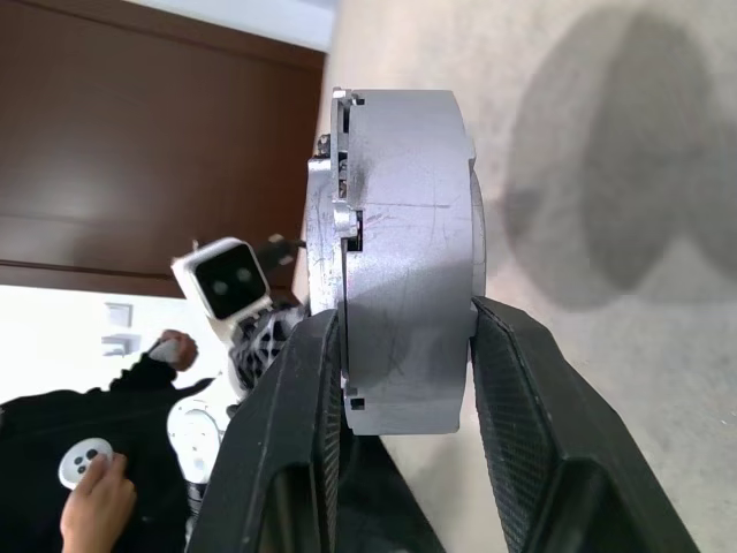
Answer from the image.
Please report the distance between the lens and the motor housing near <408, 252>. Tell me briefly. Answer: The camera is separated from the motor housing near <408, 252> by 4 inches.
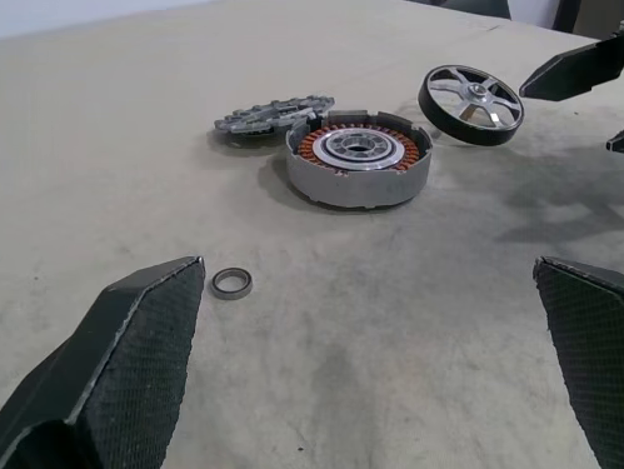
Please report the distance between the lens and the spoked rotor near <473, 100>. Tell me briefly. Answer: The camera is separated from the spoked rotor near <473, 100> by 13 inches.
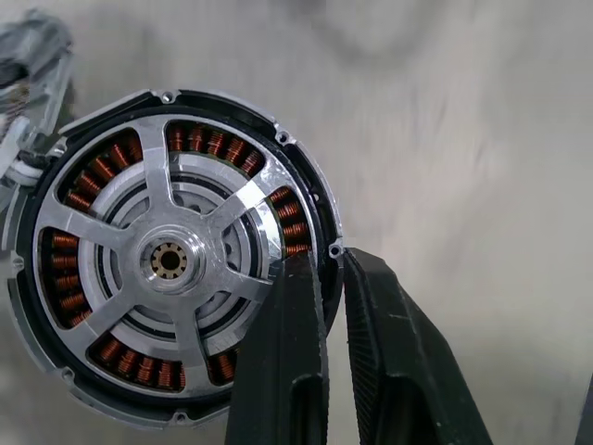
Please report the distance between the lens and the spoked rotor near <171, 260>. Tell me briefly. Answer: The camera is separated from the spoked rotor near <171, 260> by 4 inches.
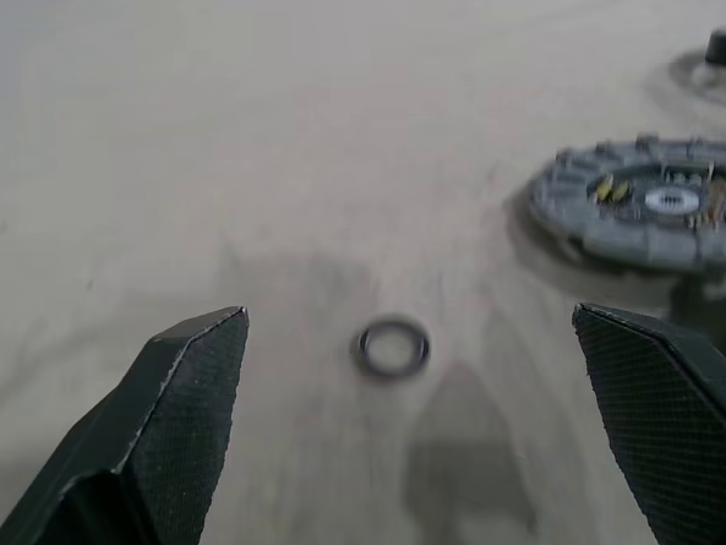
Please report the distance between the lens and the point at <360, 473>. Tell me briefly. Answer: The camera is separated from the point at <360, 473> by 4 inches.
